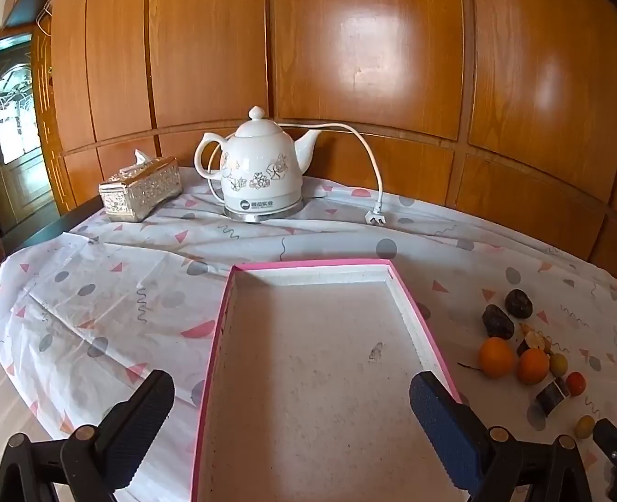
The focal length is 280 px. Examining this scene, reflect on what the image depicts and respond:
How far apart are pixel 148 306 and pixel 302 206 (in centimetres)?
33.4

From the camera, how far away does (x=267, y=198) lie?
1.550ft

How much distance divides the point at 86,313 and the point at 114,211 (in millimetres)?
321

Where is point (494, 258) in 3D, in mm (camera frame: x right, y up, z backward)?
(297, -2, -382)

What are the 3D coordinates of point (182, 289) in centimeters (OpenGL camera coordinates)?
(-15.8, -4.5, -32.8)

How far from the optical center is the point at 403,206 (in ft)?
1.705

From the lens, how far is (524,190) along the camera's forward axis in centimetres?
42.8

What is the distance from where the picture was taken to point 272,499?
0.132 m

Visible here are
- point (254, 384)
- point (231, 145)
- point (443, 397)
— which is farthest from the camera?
point (231, 145)

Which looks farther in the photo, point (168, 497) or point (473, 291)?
point (473, 291)

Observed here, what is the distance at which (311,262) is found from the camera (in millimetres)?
332

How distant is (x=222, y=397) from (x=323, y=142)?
0.498 metres

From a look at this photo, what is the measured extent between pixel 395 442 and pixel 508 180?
0.506m

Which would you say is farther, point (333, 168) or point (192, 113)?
point (192, 113)

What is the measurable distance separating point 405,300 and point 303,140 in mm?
330

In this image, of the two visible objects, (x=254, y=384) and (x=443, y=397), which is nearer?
(x=443, y=397)

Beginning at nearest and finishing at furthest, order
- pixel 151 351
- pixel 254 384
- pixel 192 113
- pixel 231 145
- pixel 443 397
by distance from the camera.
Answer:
pixel 443 397 → pixel 254 384 → pixel 151 351 → pixel 231 145 → pixel 192 113

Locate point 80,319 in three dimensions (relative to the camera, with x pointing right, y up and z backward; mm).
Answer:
(-293, -78, -269)

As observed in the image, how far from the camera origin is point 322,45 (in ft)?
1.462

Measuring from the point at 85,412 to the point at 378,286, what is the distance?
348 mm

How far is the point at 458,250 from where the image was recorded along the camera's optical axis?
39.0 cm

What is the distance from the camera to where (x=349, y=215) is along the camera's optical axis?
51.0 centimetres

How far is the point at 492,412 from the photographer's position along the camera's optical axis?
186mm
